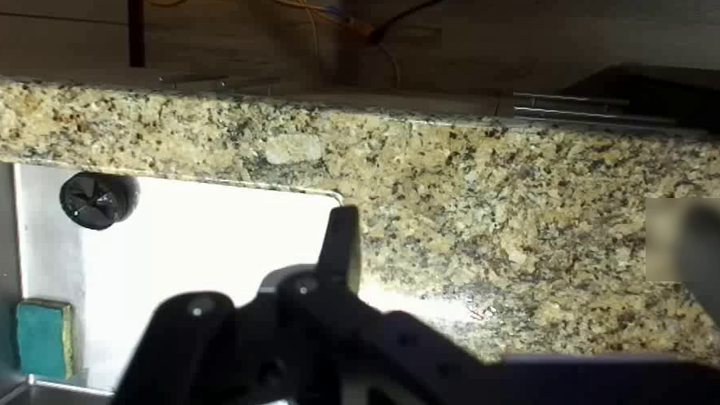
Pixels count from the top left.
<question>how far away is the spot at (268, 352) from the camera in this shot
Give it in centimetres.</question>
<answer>11.5</answer>
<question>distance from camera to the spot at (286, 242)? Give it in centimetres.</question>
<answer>64.8</answer>
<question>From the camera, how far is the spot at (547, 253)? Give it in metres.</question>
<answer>0.575</answer>
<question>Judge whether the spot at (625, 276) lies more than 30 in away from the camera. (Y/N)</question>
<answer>N</answer>
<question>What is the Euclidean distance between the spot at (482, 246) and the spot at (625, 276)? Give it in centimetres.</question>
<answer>14.0</answer>
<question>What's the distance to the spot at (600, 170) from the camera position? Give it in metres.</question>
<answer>0.543</answer>
